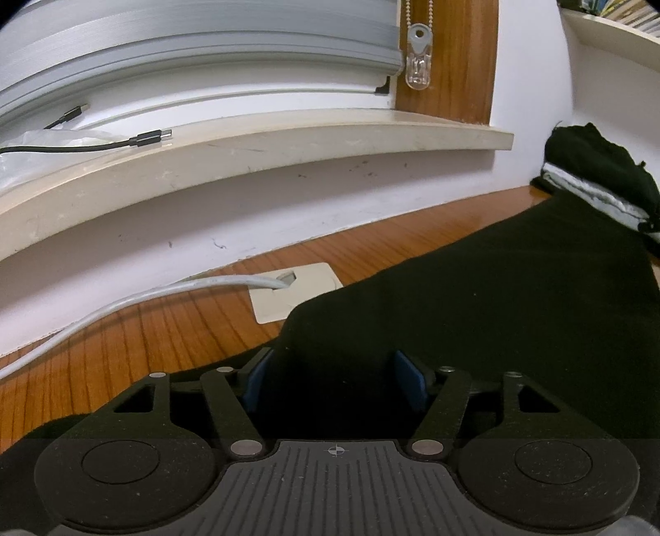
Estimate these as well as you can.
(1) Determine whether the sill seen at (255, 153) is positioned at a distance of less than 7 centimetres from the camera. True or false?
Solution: false
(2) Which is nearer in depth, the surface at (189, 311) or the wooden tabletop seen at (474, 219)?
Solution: The surface at (189, 311), by the look of it.
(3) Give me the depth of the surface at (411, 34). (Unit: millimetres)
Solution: Looks like 281 millimetres.
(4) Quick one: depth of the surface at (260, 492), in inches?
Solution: 1.8 inches or so.
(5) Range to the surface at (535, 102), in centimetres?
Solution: Maybe 43.5 centimetres.
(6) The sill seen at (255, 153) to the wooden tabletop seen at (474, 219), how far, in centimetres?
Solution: I'd say 28.9 centimetres.
